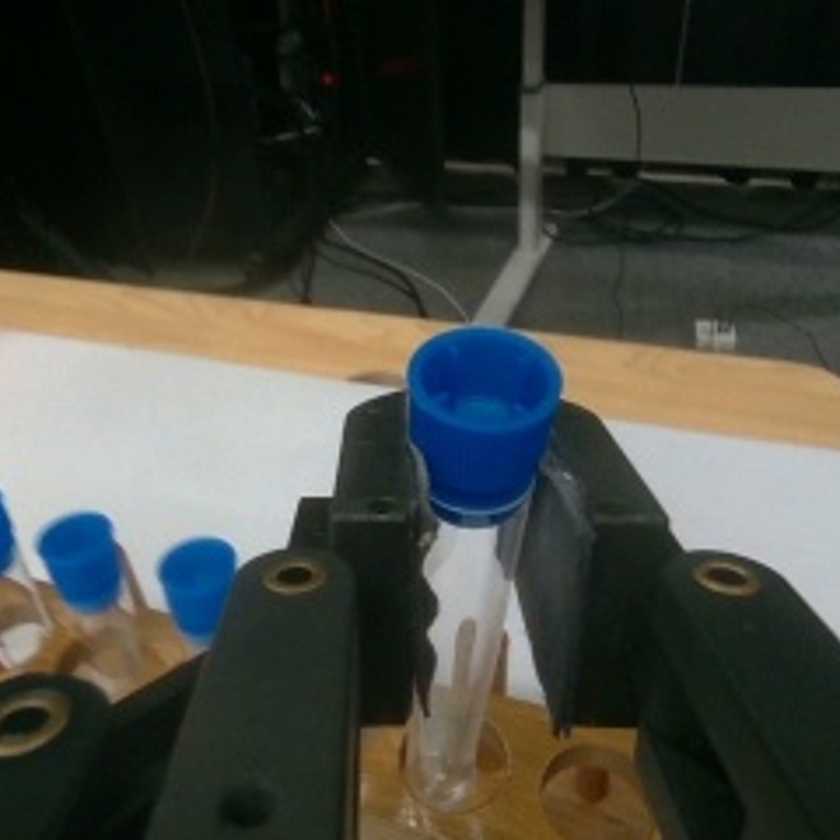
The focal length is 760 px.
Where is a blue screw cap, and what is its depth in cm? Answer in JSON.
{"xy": [75, 544], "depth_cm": 16.4}
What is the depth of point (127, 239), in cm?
164.3
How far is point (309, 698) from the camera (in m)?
0.055
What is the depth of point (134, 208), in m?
1.596
